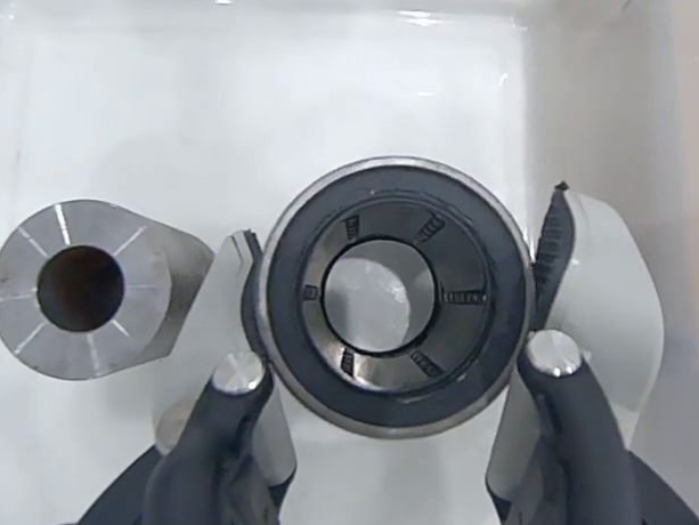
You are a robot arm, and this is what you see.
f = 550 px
the bearing at (396, 384) measured width ... 2.0 in.
the bearing at (396, 384) depth from viewpoint ... 3.8 in.
camera depth of the steel sleeve at (78, 303) ... 4.6 in.
